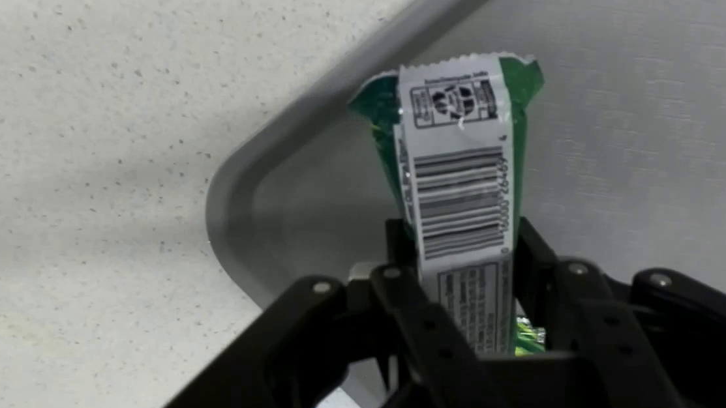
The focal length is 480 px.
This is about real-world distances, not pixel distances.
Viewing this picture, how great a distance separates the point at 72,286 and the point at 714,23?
0.368 m

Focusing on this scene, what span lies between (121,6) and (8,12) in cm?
5.8

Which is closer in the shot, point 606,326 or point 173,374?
point 606,326

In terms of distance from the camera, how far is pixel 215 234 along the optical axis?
25.2 centimetres

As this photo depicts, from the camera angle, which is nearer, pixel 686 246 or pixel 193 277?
pixel 686 246

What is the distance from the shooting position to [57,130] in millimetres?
256

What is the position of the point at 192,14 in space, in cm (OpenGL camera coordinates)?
(-7.9, 8.9, -22.2)

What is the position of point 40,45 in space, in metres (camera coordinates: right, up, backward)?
(-0.159, 0.078, -0.237)

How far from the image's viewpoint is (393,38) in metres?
0.201

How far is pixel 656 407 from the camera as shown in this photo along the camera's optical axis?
7.2 cm

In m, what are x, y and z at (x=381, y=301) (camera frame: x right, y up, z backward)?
(0.004, -0.023, -0.114)

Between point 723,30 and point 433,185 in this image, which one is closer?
point 433,185

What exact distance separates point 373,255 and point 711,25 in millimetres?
188

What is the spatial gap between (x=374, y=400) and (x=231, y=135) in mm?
177

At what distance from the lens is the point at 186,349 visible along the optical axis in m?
0.313

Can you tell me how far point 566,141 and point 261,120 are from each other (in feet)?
0.490

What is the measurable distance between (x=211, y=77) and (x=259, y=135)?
0.040m

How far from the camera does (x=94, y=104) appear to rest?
24.7 centimetres

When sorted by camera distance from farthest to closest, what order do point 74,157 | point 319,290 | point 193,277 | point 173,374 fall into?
1. point 173,374
2. point 193,277
3. point 74,157
4. point 319,290

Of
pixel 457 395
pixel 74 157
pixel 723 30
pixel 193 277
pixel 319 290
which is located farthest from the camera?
pixel 193 277

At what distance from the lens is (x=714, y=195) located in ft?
0.748

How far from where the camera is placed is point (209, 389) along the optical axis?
0.287ft

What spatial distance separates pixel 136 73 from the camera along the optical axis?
237 mm
